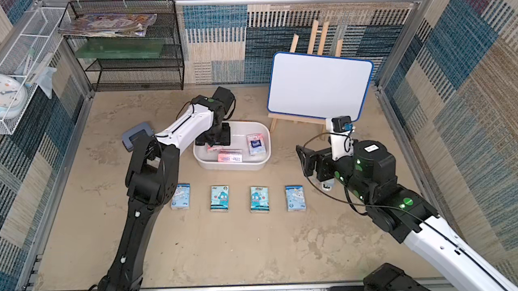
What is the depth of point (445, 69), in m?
0.91
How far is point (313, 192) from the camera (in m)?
0.94
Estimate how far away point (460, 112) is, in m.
0.87
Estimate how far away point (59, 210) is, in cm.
92.7
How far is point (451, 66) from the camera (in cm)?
88.8
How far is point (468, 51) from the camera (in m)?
0.82
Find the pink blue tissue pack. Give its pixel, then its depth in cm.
(256, 145), 101.5 cm
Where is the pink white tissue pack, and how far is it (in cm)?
(223, 157), 92.7 cm
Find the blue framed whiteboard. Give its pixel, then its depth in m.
(299, 84), 0.954 m
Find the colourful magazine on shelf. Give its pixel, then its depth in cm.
(120, 24), 87.2 cm
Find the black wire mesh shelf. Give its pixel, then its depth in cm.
(128, 45), 108.5 cm
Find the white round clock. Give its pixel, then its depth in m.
(1, 95), 0.686 m
